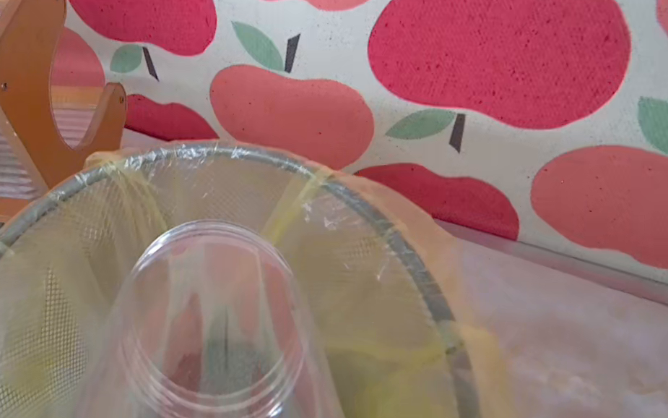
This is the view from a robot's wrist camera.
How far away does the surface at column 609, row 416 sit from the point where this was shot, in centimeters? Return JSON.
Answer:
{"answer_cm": 50.4}
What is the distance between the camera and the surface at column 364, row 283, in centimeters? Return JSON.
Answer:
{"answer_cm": 26.3}
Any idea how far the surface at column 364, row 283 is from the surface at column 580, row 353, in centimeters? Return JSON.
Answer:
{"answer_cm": 34.4}
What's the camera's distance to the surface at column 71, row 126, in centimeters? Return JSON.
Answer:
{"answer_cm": 40.8}
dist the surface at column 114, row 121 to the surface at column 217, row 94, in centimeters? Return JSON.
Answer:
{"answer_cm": 16.2}
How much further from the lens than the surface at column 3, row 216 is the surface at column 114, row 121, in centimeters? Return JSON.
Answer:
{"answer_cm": 6.9}
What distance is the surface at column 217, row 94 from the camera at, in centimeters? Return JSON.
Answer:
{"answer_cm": 54.9}
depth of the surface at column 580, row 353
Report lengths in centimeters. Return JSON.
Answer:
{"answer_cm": 53.1}
